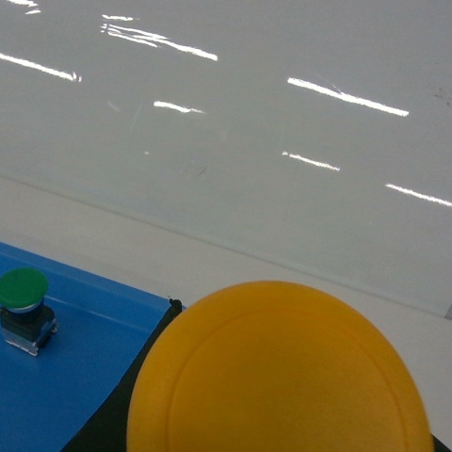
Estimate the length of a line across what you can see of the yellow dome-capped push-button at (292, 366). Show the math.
Real size ≈ 4.9 cm
Opposite edges: (142, 366), (405, 366)
Apparent size = 405 − 142 = 263 px
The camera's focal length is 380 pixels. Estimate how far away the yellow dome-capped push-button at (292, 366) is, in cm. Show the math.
Distance = focal length × real size / apparent size = 380 × 4.9 / 263 = 7.1 cm
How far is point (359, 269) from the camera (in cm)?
48.4
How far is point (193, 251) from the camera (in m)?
0.466
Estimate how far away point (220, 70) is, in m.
0.431
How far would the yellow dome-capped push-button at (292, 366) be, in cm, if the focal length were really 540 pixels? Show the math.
Distance = focal length × real size / apparent size = 540 × 4.9 / 263 = 10.1 cm
